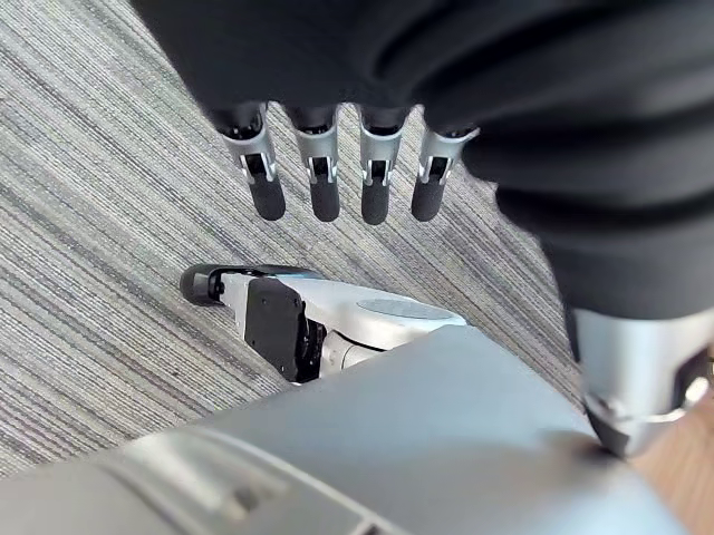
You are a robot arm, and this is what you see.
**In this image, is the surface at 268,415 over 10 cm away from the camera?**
Nope

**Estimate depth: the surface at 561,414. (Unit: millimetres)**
About 94 mm

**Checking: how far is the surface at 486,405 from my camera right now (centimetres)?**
About 9 cm

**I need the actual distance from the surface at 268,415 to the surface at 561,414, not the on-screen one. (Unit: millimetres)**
About 79 mm

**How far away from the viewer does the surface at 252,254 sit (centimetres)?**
About 48 cm

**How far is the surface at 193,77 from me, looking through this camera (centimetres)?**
About 7 cm

